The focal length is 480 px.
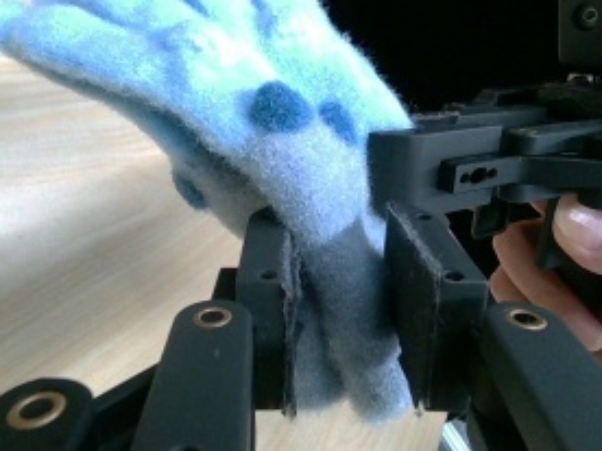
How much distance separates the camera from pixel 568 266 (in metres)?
0.190

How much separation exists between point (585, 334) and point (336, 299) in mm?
151

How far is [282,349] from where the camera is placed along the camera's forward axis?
7.0 centimetres

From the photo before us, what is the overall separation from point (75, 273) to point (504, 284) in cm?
18.3

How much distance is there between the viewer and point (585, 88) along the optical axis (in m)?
0.181

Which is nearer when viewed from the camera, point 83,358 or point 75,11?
point 75,11

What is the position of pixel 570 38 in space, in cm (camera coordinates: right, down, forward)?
(10.6, -7.4, 18.3)

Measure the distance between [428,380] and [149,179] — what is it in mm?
202

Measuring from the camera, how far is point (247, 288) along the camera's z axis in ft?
0.222

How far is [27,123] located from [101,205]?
0.048 m

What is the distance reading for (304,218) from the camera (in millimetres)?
88

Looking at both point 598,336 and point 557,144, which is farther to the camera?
point 598,336

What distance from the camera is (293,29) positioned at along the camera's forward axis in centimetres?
10.2

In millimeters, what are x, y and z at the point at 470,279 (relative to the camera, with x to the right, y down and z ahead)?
(23, 7, 65)

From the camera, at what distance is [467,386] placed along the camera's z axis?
68mm

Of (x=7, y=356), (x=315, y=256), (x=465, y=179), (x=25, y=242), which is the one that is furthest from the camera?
(x=25, y=242)

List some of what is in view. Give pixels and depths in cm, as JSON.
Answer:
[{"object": "plush", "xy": [254, 83], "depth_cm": 9.1}]

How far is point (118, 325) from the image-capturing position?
0.644ft
